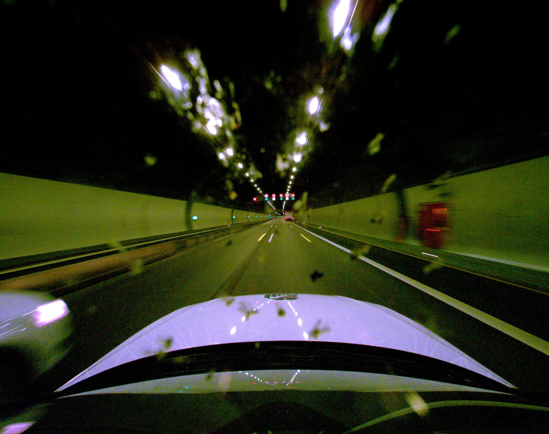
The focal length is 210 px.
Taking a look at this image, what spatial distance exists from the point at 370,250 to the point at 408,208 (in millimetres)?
4063

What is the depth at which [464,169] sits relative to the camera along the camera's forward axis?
757 centimetres

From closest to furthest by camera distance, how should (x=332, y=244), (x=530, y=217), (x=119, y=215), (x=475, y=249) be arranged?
(x=530, y=217)
(x=475, y=249)
(x=332, y=244)
(x=119, y=215)

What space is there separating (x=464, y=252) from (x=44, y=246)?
1638cm

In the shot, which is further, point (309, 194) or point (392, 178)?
point (309, 194)

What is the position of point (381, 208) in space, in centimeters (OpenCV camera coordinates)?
(718, -50, 1430)

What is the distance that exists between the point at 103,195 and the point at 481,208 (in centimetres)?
1719

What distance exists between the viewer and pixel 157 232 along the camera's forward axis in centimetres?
1607

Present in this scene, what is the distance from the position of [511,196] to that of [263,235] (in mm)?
13600

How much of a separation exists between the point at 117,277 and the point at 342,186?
18.7m

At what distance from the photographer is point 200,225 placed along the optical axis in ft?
81.3

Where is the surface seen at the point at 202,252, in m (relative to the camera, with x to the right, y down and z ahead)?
(-3.30, 1.56, 8.90)

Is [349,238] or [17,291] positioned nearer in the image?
[17,291]

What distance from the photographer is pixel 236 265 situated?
21.5 ft

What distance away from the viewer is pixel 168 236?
14.8 metres

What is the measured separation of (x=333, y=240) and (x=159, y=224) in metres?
13.5

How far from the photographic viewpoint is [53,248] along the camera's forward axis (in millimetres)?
8660

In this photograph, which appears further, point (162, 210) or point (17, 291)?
point (162, 210)

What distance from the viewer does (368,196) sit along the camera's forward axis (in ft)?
52.0

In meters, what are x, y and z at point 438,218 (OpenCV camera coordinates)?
(7.38, 0.13, 9.48)

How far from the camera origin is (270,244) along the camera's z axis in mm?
11651

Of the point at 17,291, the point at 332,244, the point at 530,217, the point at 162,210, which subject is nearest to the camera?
the point at 17,291

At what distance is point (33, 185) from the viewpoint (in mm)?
8034
